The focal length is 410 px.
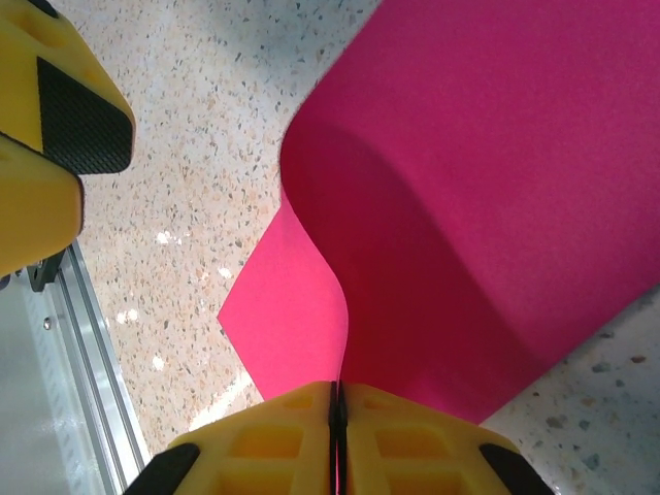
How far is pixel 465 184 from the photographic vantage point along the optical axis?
10.3 centimetres

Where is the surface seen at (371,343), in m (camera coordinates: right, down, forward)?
(0.012, 0.028, 0.123)

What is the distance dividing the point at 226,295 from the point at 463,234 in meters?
0.11

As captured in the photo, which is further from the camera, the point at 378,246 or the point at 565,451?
the point at 378,246

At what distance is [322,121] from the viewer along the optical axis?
134mm

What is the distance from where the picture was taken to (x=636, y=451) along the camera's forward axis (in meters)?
0.08

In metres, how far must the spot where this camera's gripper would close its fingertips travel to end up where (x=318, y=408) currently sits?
0.02

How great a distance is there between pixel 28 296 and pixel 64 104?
34.3cm

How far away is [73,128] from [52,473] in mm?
337

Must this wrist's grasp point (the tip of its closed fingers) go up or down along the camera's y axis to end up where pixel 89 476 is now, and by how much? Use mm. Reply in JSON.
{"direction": "down", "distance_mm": 115}

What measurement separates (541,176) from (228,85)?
13.3 cm

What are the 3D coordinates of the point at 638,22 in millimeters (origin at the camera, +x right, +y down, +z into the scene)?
(61, -46, 79)

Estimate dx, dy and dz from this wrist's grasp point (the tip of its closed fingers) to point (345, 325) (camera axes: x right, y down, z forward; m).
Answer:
(0.003, -0.011, 0.037)

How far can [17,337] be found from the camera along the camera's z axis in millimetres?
378

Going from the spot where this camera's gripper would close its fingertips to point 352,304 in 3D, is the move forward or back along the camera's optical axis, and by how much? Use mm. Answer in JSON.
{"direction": "forward", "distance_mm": 34}

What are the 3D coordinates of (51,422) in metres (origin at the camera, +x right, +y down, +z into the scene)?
(-0.222, 0.135, 0.315)

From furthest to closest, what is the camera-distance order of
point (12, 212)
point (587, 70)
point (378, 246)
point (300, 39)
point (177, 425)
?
1. point (177, 425)
2. point (300, 39)
3. point (378, 246)
4. point (587, 70)
5. point (12, 212)

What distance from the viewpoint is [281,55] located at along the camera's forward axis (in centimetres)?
15.0

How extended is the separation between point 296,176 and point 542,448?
10.8 cm

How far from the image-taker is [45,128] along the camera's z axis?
0.305ft

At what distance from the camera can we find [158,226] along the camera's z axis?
0.690 feet

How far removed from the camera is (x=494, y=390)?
9.9 centimetres

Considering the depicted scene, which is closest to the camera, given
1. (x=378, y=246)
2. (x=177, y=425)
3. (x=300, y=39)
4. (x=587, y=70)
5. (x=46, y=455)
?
(x=587, y=70)

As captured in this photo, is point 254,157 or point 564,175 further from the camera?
point 254,157

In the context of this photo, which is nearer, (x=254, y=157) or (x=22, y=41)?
(x=22, y=41)

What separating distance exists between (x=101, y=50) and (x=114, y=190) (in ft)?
0.31

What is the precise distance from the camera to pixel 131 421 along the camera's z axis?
9.12 inches
